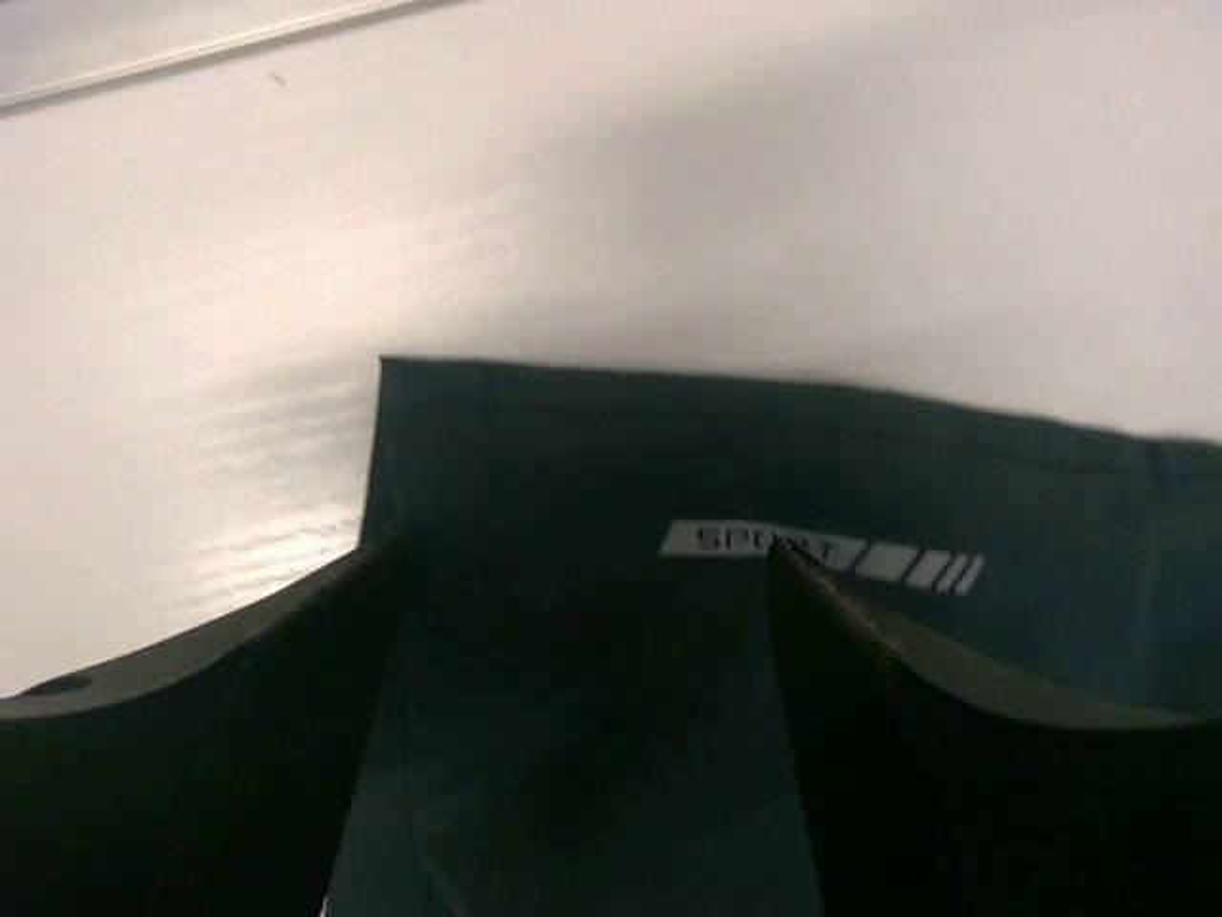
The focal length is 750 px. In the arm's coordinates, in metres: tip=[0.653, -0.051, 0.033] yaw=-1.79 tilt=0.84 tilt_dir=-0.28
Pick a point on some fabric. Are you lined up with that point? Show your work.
Fabric: pixel (573, 478)
Where the gripper would land if lowered vertically: (580, 549)
Gap right in the image ~ -0.001 m
Gap up in the image ~ 0.014 m
Image right, in the arm's axes = (cos(yaw), sin(yaw)) = (cos(-1.79), sin(-1.79)) = (-0.217, -0.976)
Image up, in the arm's axes = (-sin(yaw), cos(yaw)) = (0.976, -0.217)
Move = gap right * image right + gap up * image up = -0.001 * (-0.217, -0.976) + 0.014 * (0.976, -0.217) = (0.014, -0.002) m
New position = tip + move = (0.653, -0.051) + (0.014, -0.002) = (0.667, -0.053) m
Length of the move = sqrt(0.014**2 + (-0.002)**2) = 0.014 m
Lined up (within 0.02 m)? 0.014 < 0.02, so yes
